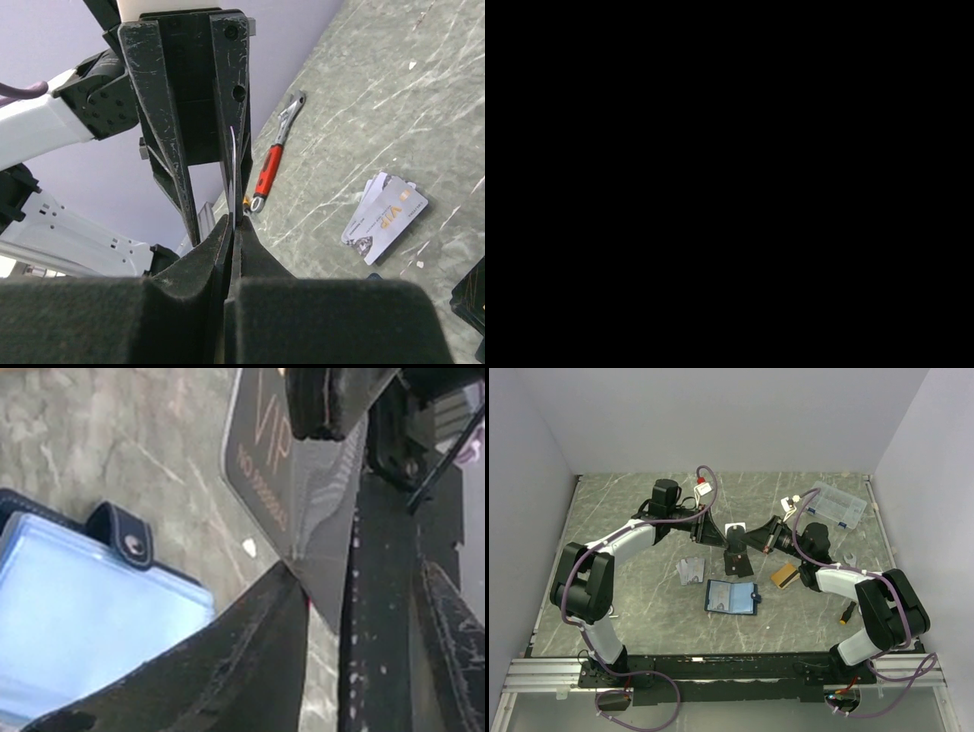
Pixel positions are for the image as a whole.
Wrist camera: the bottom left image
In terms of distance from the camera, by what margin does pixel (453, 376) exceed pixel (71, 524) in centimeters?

18.9 centimetres

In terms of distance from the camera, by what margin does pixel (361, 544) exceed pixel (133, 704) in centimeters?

41.4 centimetres

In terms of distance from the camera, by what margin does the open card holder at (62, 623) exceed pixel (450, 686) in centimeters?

23.9 centimetres

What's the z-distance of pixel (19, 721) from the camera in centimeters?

31.2 centimetres

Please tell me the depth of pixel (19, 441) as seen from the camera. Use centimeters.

35.2 centimetres

